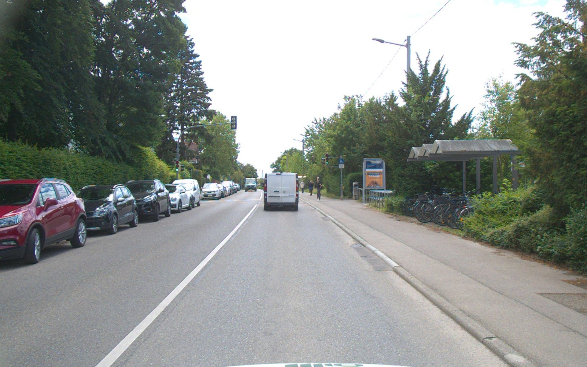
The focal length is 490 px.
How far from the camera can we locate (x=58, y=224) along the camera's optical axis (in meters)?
10.9

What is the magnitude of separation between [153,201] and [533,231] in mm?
14428

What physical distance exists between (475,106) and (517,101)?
12.2m

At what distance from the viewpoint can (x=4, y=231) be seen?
9.10m

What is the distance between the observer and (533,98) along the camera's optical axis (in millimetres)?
9404

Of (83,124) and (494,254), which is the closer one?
(494,254)

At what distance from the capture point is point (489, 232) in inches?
471

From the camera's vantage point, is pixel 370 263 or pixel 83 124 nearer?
pixel 370 263

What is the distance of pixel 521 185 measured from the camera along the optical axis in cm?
1362

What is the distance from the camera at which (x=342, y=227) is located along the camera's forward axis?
1665cm

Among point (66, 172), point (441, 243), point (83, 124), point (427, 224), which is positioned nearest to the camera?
point (441, 243)

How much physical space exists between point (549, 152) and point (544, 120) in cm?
77

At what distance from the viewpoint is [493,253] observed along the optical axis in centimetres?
1025

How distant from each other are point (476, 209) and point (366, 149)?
2245 centimetres

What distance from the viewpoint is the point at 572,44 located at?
814cm

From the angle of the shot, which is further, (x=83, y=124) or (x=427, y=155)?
(x=83, y=124)

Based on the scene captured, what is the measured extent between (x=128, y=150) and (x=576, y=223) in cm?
2464

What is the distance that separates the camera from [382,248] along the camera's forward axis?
428 inches

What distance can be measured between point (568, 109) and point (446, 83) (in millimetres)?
16081

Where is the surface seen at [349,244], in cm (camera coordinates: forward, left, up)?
(1204, -125, -149)

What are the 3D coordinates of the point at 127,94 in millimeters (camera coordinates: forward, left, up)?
(28965, 10029, 4789)

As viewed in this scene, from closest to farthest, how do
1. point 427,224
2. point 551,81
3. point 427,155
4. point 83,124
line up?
point 551,81, point 427,224, point 427,155, point 83,124

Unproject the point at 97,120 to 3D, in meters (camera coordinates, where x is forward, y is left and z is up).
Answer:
(29.14, 11.83, 3.37)
